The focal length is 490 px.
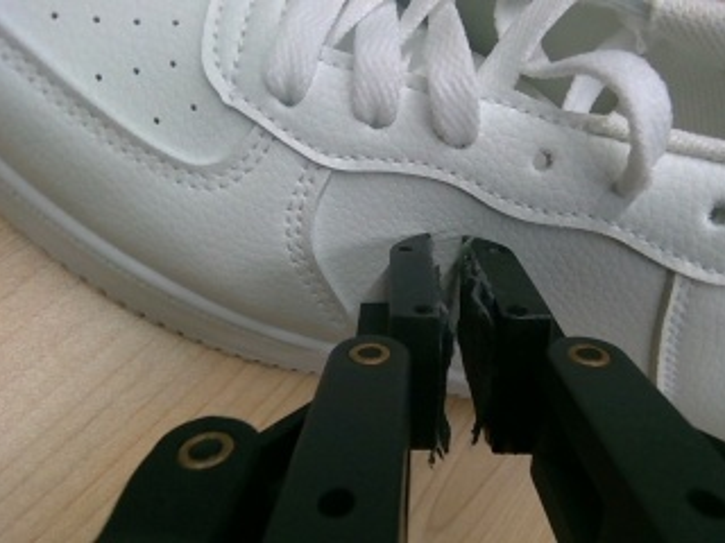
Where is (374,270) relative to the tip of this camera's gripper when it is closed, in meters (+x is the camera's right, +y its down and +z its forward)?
(-0.015, -0.002, 0.000)

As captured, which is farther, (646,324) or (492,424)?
(646,324)

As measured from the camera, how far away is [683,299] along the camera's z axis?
0.323 ft

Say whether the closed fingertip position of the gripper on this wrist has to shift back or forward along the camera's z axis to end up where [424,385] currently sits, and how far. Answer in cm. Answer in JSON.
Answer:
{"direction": "back", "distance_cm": 3.0}

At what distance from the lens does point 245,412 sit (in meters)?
0.135

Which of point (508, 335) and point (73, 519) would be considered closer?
point (508, 335)

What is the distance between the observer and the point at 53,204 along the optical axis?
110mm

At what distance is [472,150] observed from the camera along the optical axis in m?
0.100

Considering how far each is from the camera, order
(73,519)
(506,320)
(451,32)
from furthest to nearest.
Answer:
(73,519) > (451,32) > (506,320)

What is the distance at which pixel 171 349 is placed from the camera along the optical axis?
0.134 m

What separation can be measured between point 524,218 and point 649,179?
2.5 cm

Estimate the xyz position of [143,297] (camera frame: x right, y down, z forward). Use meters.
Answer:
(-0.054, 0.006, 0.125)

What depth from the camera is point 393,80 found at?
0.096 m

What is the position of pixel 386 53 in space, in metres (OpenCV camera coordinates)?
(0.005, -0.043, 0.096)

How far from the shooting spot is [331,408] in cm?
6.2

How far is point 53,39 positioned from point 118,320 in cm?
6.7

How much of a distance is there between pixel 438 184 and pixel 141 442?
0.096m

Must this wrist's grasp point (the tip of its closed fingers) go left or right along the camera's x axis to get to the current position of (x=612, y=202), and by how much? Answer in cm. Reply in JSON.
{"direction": "right", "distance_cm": 3.3}

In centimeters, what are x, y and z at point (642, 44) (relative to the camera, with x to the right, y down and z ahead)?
(6.3, -5.2, 10.6)

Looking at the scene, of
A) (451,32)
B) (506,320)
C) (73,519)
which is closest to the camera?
(506,320)

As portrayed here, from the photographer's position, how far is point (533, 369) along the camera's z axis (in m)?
0.078

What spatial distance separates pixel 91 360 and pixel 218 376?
31mm

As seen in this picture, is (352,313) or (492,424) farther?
(352,313)

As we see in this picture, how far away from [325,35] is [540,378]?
0.245 feet

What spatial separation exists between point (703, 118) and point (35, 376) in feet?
0.566

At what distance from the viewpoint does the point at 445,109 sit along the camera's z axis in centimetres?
9.6

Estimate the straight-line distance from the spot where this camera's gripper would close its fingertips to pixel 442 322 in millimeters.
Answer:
29
